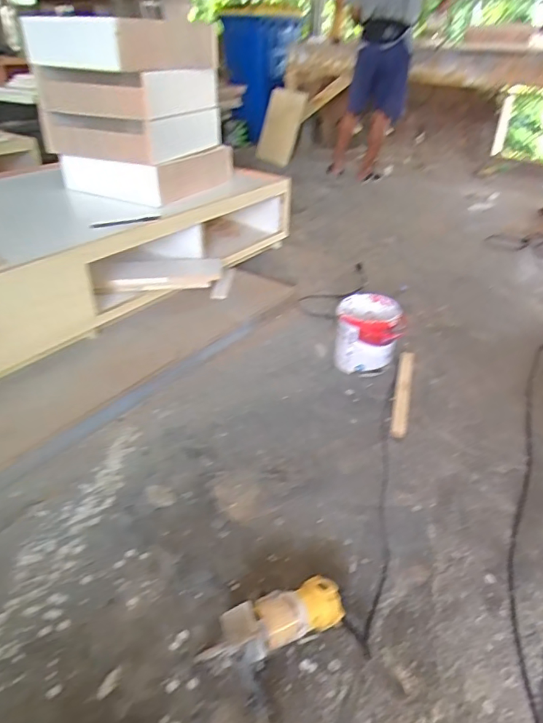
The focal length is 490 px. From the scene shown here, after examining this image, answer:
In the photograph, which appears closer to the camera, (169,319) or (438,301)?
(169,319)

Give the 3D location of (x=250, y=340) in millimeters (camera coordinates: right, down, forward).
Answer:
(-66, -68, 1548)

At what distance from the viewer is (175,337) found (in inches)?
59.01

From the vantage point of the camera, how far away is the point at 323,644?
0.816 meters

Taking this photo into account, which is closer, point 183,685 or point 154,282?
point 183,685

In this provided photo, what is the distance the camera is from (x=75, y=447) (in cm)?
116.9

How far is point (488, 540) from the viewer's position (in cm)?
98.5

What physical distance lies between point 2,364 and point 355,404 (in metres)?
0.930

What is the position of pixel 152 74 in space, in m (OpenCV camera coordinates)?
(-0.352, -0.845, 1.428)

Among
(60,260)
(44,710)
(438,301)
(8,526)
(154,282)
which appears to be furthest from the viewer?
(438,301)

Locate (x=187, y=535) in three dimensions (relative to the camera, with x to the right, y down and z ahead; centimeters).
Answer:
(-16.9, 35.2, 98.0)

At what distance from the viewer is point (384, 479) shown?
3.648 feet

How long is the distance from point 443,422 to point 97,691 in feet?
3.120

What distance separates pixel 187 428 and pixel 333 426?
377 mm

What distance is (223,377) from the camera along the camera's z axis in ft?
4.633

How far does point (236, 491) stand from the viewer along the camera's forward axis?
3.525 feet

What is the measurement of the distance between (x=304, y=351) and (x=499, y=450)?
628 mm

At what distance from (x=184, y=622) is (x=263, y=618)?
174 mm

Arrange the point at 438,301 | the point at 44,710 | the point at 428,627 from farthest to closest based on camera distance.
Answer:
the point at 438,301 > the point at 428,627 > the point at 44,710

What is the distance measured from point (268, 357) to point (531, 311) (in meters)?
0.993

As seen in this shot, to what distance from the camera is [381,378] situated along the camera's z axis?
1417 mm

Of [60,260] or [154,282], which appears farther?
[154,282]

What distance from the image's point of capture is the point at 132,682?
760mm
